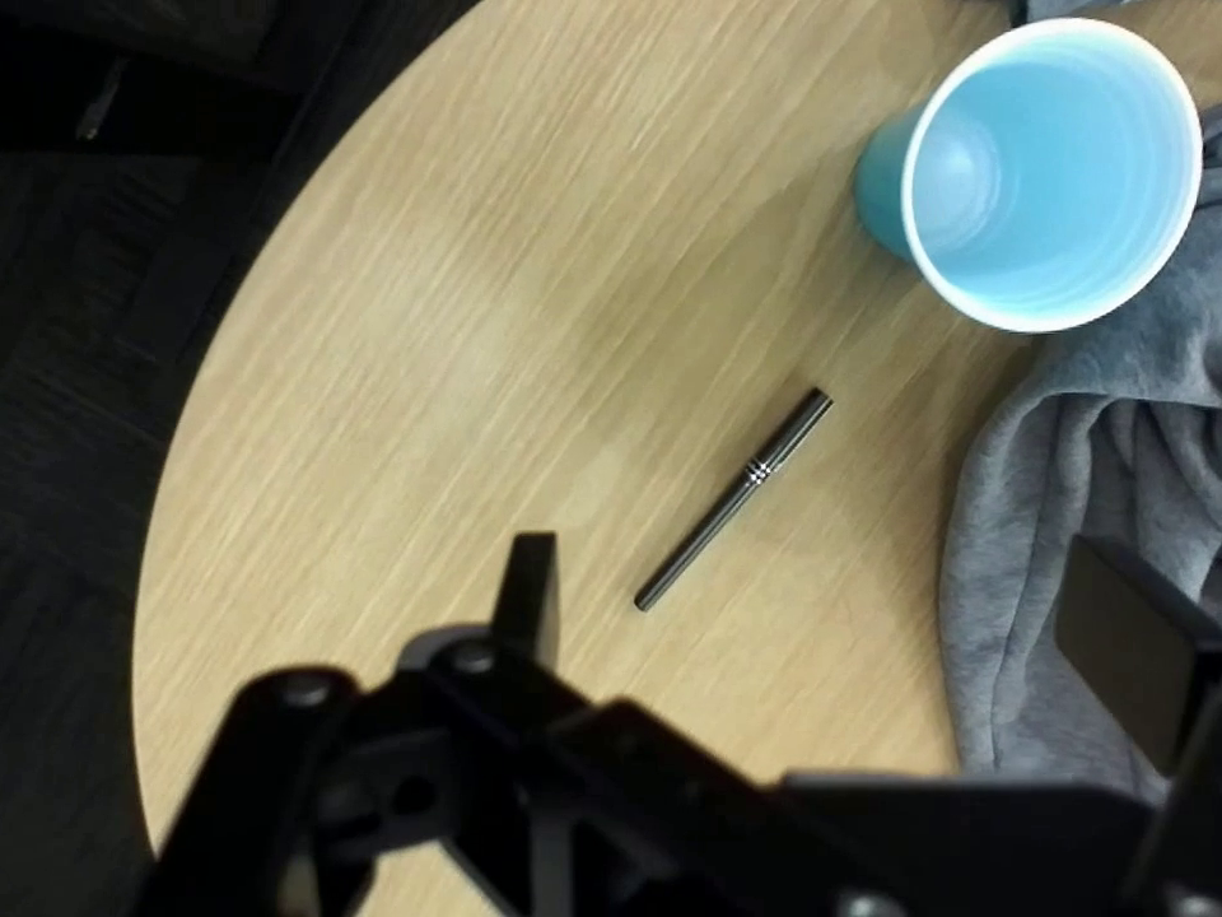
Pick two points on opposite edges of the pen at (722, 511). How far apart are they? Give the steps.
Actual span ≈ 13.5 cm
Edges: (638, 608), (825, 394)
Apparent span = √((825 − 638)² + (608 − 394)²) = 284 px
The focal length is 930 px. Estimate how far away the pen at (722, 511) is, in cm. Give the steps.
Distance = focal length × actual span ÷ apparent span = 930 × 13.5 ÷ 284 = 44.2 cm
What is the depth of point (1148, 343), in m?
0.32
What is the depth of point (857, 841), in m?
0.09
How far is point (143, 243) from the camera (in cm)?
109.5
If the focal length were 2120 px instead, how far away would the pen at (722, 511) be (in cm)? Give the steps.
Distance = focal length × actual span ÷ apparent span = 2120 × 13.5 ÷ 284 = 100.8 cm
